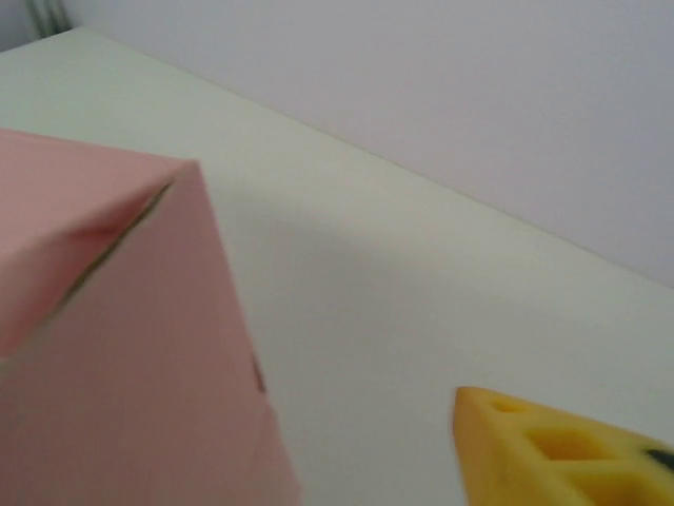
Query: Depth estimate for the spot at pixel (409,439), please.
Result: 30.3 centimeters or so.
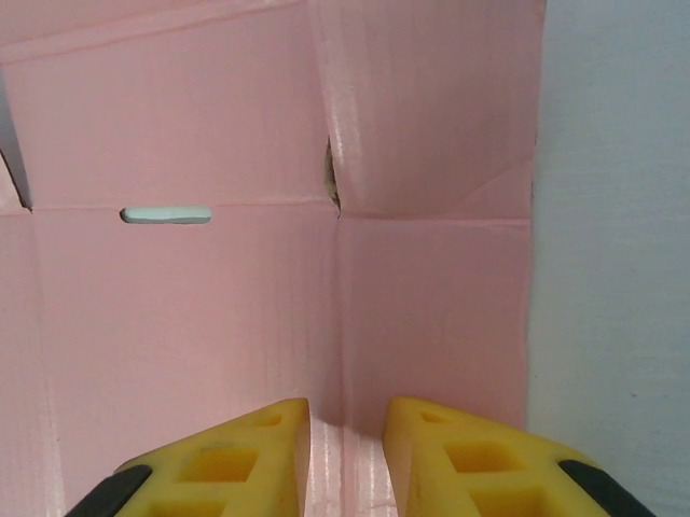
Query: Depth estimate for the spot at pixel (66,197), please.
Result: 10.9 centimeters or so.
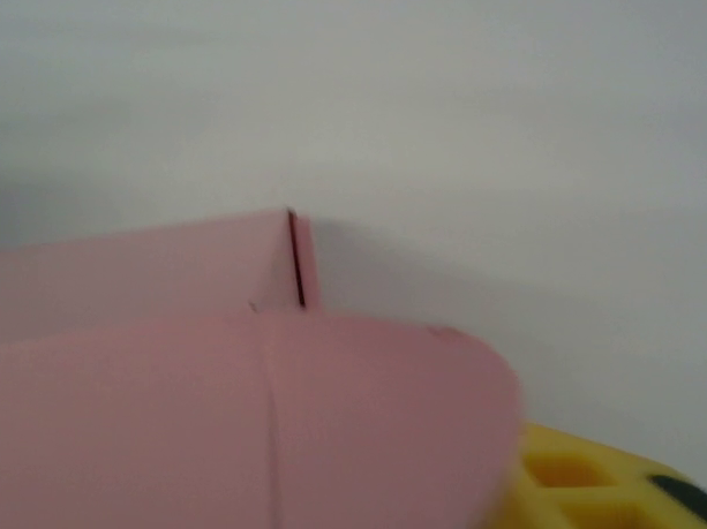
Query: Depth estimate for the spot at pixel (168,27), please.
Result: 29.1 centimeters or so.
